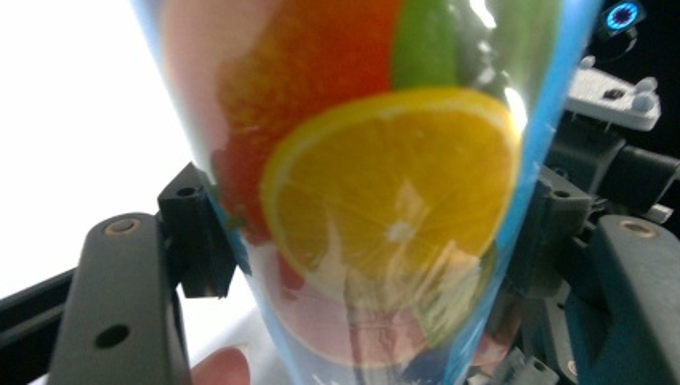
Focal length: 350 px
Q: Let me know the depth of the point at x=85, y=93. Use millimeters.
A: 182
Q: Let me know the depth of the point at x=125, y=23. Use millimeters.
A: 233
Q: Let me know the depth of the point at x=36, y=18. Use millimeters.
A: 180
Q: Let me know the depth of the point at x=26, y=42. Use millimeters.
A: 169
Q: Let me know the depth of the point at x=64, y=141. Use millimeters.
A: 161
Q: Let me know the depth of the point at x=55, y=103. Use millimeters.
A: 166
Q: Tell me the distance from the camera to the point at x=71, y=149. Use millimeters.
A: 162
